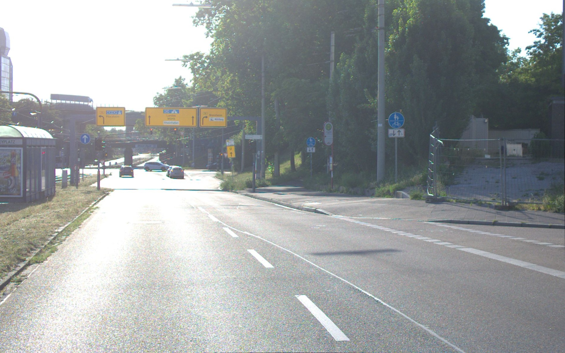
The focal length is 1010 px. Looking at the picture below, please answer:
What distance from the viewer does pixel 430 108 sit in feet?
139

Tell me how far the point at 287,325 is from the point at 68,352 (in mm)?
2151

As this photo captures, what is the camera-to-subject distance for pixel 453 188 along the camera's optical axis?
3234 cm

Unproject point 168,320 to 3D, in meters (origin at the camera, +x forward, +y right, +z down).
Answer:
(9.70, -1.08, 1.41)

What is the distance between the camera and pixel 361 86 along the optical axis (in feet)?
172

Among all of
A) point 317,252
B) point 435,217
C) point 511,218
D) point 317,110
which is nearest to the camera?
point 317,252

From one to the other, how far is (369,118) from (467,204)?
2243cm

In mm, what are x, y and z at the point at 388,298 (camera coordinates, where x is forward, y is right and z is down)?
(11128, 1194, 1374)

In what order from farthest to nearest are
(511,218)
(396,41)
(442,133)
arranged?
(396,41) → (442,133) → (511,218)

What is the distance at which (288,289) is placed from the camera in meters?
11.9

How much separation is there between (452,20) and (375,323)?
35.7 metres

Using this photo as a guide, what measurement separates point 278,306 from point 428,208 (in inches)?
760

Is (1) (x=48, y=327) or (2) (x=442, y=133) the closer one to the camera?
(1) (x=48, y=327)

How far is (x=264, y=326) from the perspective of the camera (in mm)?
9280

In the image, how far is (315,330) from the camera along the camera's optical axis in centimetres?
905

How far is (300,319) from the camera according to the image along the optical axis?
9635 millimetres

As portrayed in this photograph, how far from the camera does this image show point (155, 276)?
1332 cm

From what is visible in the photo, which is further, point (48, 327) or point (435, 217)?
point (435, 217)

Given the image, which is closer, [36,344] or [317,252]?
[36,344]

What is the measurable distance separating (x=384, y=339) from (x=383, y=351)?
51 centimetres

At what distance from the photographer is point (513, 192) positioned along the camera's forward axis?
32.4 m

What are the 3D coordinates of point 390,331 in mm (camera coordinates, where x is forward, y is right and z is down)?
(8890, 966, 1389)

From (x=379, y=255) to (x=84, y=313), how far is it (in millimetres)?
6565
